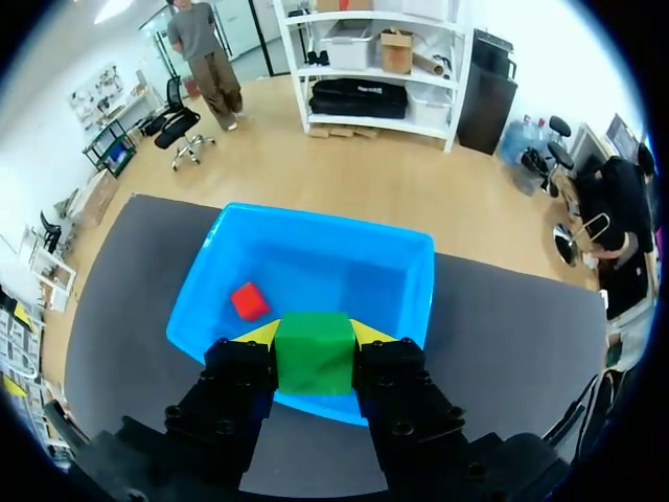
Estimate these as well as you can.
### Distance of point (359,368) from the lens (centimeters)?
approx. 8.0 cm

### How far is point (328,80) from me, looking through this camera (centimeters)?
approx. 137.5 cm

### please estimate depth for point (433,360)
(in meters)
approx. 0.191 m

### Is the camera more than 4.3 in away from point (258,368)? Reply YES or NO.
NO

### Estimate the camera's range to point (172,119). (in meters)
approx. 1.322 m

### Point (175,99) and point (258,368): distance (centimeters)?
approx. 209.7 cm

